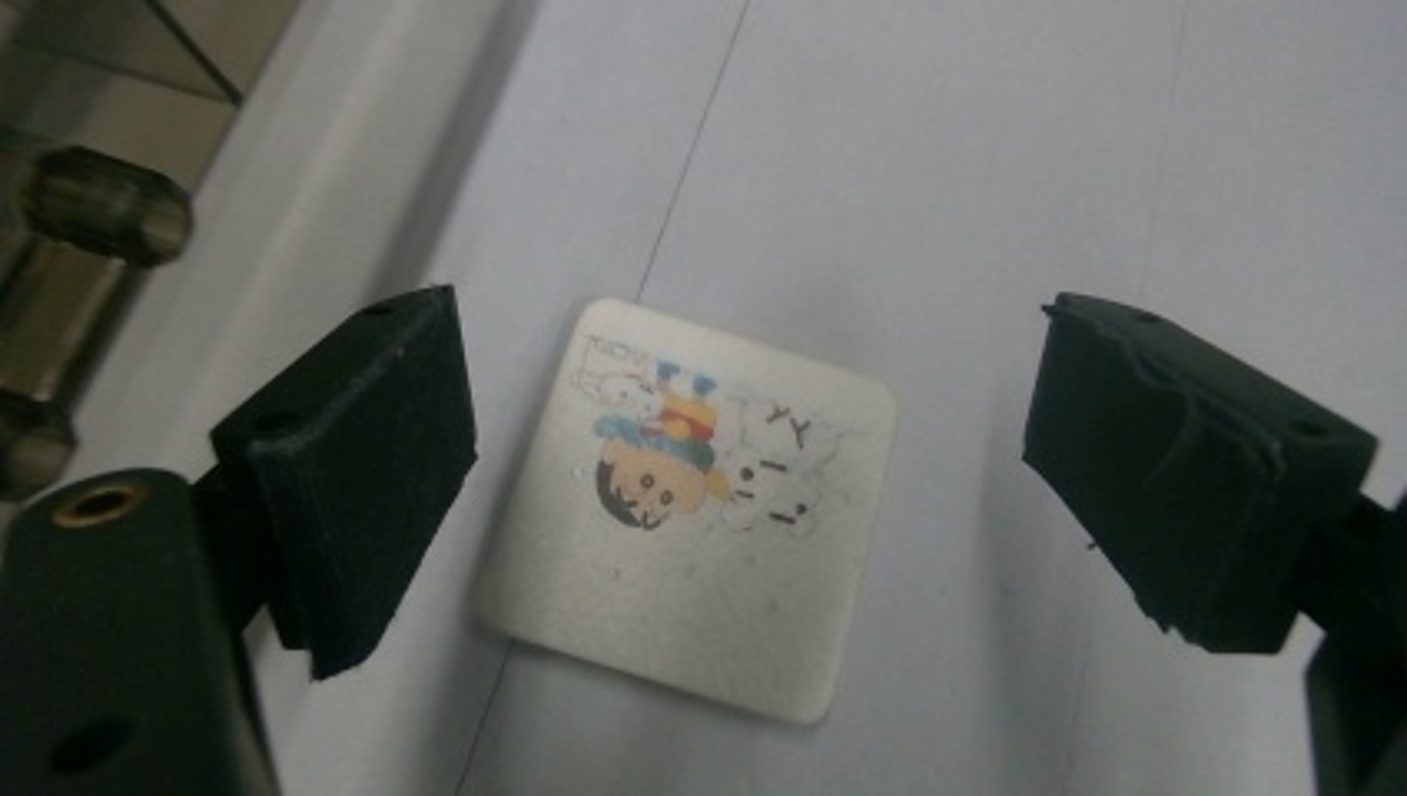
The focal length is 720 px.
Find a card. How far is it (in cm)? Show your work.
Location: (675, 565)
Edges: (530, 457), (865, 562)
Span in the image = sqrt((865 - 530)**2 + (562 - 457)**2) = 351 px
Real span ~ 5.8 cm
Distance from the camera = focal length * real span / span in the image = 720 * 5.8 / 351 = 11.9 cm
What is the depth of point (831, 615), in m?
0.115
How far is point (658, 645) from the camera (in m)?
0.113
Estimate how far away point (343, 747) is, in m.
0.110
